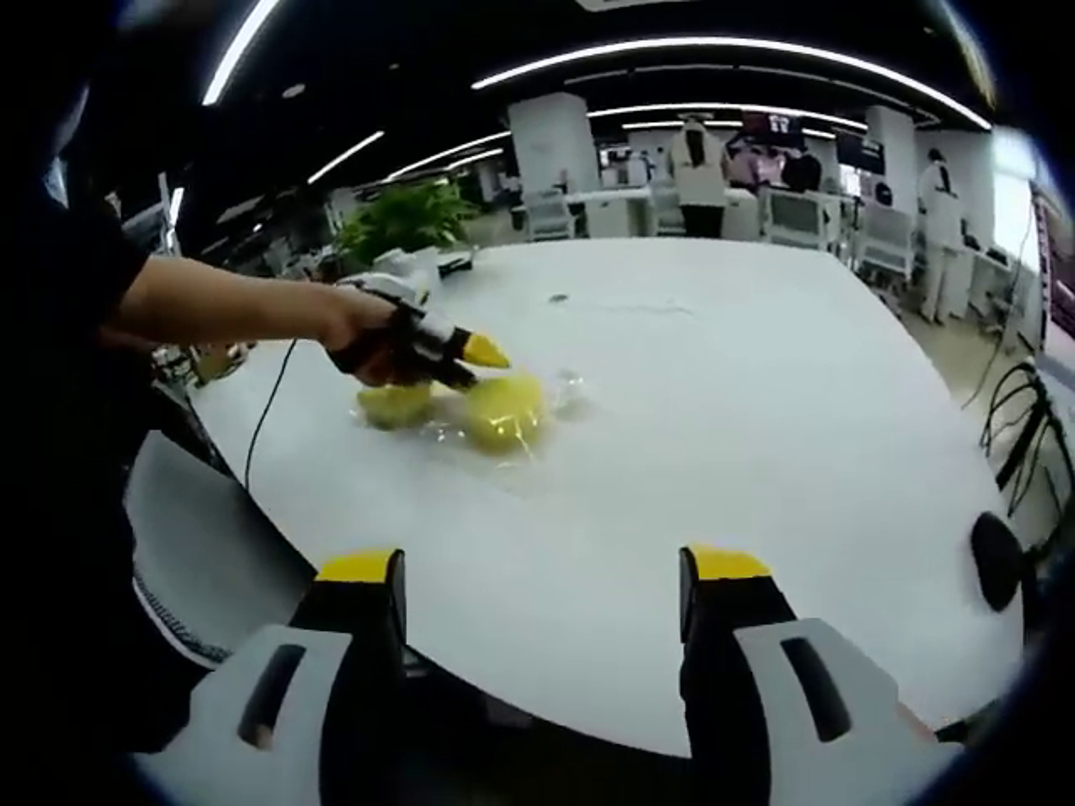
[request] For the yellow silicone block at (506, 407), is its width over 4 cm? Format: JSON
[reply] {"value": true}
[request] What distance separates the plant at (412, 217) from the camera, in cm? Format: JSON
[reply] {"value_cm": 75.7}
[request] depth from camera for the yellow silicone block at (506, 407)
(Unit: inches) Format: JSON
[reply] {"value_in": 13.3}
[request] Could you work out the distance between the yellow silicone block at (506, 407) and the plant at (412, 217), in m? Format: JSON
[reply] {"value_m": 0.680}
